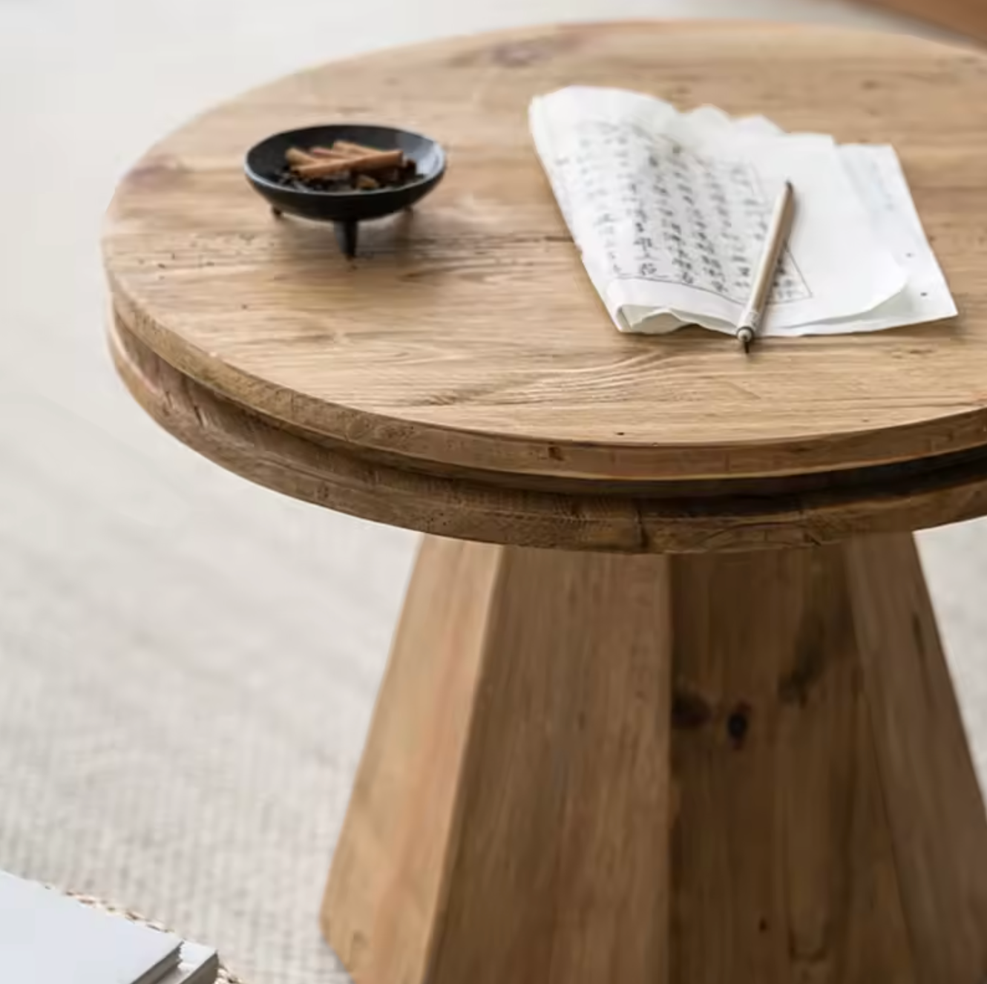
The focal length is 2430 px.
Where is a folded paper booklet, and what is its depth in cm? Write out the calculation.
Pixel: (717, 216)
Endpoints: (542, 160), (948, 287)
Apparent span = √((948 - 542)² + (287 - 160)²) = 425 px
True span ≈ 27.8 cm
Depth = focal length × true span / apparent span = 2430 × 27.8 / 425 = 159.0 cm
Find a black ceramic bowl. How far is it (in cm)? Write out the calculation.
Pixel: (344, 200)
Endpoints: (248, 179), (443, 173)
Apparent span = √((443 - 248)² + (179 - 173)²) = 195 px
True span ≈ 12.6 cm
Depth = focal length × true span / apparent span = 2430 × 12.6 / 195 = 157.0 cm
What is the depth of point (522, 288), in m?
1.515
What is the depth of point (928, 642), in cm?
173.1
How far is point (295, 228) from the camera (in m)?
1.595
